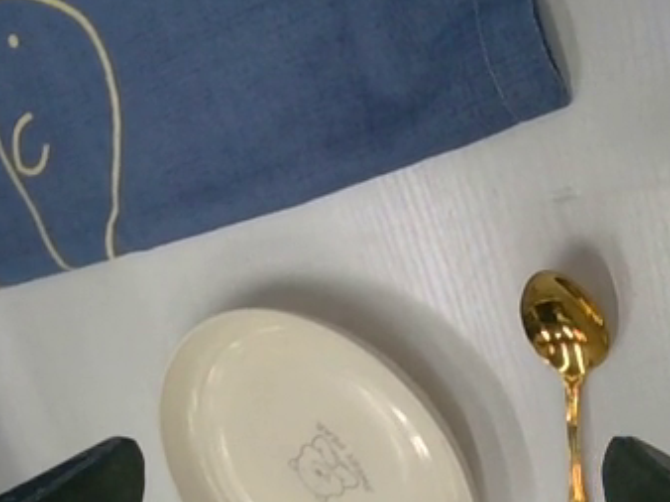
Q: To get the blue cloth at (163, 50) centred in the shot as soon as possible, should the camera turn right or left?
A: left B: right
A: A
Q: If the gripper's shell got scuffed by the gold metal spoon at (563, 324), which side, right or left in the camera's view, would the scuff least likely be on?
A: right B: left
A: B
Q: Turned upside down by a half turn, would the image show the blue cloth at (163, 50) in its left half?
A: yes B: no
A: B
